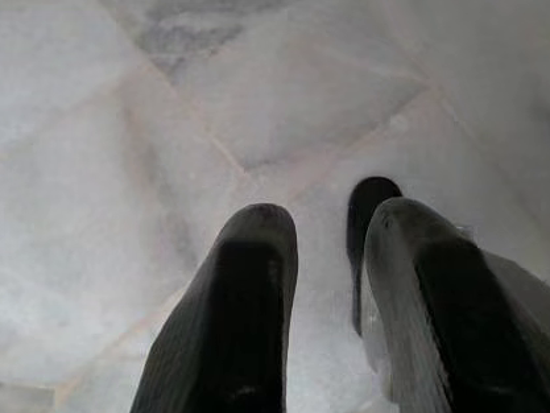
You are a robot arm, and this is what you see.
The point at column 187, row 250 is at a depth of 689mm.
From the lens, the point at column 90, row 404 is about 700mm away.
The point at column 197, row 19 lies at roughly 689mm from the camera.
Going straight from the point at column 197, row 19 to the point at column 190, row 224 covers 262mm.
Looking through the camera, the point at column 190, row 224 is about 689mm away.
